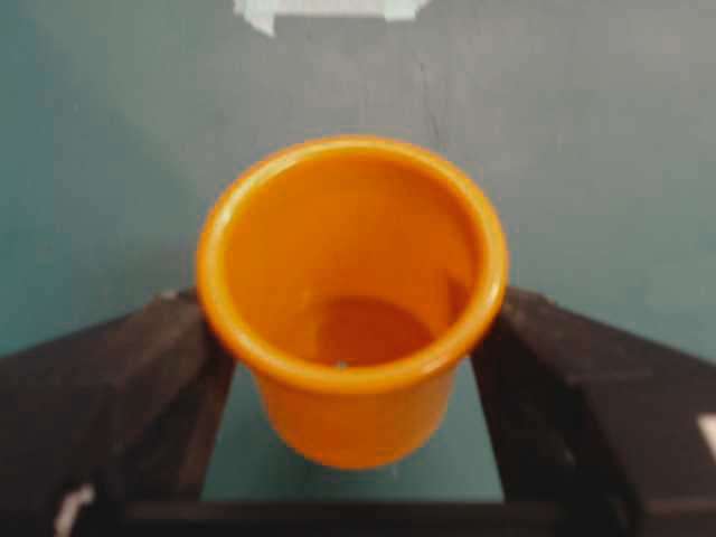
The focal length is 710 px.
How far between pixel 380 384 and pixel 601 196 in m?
0.14

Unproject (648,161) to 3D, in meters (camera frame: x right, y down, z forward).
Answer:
(0.099, -0.033, 0.231)

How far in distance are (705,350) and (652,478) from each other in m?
0.15

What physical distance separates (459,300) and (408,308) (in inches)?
0.73

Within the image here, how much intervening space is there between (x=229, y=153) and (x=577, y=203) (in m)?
0.11

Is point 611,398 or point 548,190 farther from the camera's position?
point 548,190

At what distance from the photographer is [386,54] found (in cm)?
25.6

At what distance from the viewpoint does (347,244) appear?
15.7 centimetres

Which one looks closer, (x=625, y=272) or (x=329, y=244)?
(x=329, y=244)

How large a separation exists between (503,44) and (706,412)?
0.681 feet

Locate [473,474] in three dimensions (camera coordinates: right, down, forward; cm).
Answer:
(3.2, 5.4, 18.0)

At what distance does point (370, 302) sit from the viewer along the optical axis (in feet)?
0.54

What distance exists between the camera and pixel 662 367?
0.287ft

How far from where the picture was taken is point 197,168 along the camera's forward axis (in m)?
0.23

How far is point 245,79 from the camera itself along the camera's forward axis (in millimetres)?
252

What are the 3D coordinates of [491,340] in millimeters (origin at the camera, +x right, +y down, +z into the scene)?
(26, 14, 128)

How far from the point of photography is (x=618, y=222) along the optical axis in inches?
8.67

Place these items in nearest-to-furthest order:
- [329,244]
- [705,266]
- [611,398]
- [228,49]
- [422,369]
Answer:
[611,398] → [422,369] → [329,244] → [705,266] → [228,49]

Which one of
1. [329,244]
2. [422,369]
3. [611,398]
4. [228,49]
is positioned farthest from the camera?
[228,49]

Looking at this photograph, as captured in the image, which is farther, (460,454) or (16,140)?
(16,140)

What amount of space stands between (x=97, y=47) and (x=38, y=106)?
33 mm

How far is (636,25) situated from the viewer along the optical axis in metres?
0.26

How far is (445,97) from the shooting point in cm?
24.8
